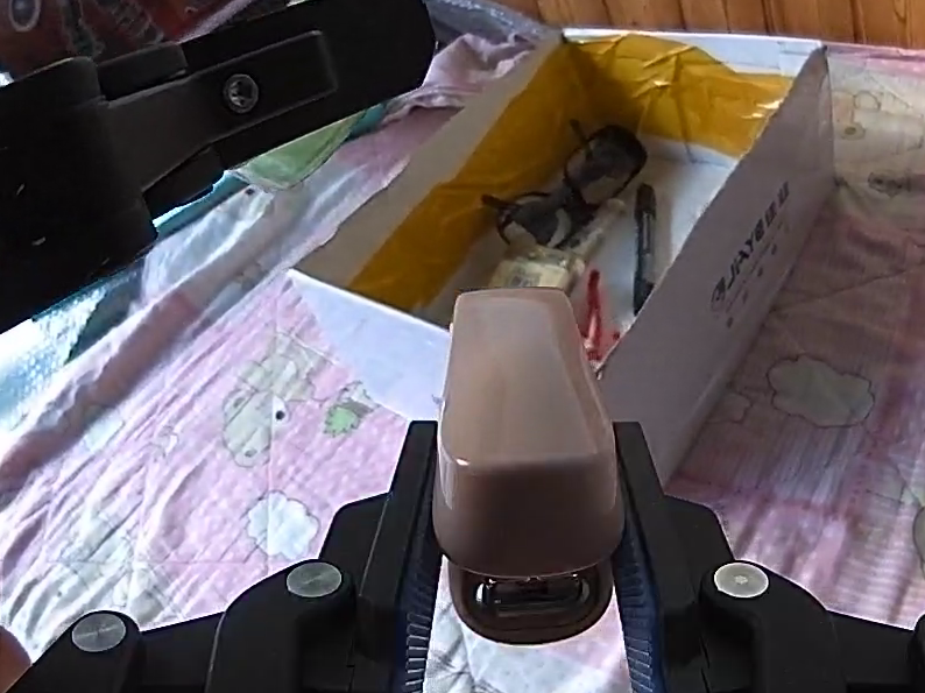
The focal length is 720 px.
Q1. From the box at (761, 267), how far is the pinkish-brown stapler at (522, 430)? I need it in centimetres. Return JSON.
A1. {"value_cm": 33.8}

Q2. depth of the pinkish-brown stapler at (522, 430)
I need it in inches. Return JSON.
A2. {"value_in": 3.5}

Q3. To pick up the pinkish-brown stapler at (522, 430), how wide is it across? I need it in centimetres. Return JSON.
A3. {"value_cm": 2.2}

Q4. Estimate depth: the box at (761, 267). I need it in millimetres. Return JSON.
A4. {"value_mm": 397}

